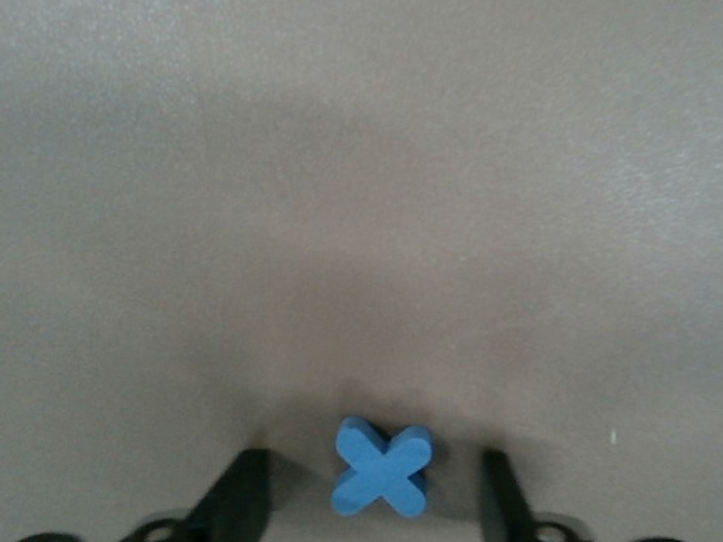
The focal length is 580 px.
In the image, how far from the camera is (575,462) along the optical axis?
5.68 inches

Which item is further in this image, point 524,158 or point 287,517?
point 287,517

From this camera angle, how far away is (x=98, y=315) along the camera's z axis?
0.149 meters

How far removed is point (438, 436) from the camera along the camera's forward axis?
146 mm

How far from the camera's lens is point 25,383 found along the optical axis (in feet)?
0.506

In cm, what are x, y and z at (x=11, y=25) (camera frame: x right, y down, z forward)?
(-8.0, -5.6, 13.9)

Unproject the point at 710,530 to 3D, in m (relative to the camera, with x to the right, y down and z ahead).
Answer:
(0.093, 0.070, 0.144)

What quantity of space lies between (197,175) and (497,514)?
105 millimetres

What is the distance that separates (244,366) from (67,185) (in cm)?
6.1

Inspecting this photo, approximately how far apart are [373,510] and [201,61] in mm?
120

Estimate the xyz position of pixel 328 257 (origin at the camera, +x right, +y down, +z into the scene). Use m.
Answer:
(-0.008, -0.003, 0.141)

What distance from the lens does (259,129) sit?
13.7 centimetres

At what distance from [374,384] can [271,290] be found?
0.035 meters

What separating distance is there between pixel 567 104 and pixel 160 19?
0.095 metres

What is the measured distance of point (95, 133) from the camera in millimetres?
141

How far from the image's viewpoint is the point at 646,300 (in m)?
0.136

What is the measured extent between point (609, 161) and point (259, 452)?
11.5cm

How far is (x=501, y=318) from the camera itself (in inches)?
5.50

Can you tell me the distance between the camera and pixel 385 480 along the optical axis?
0.141m
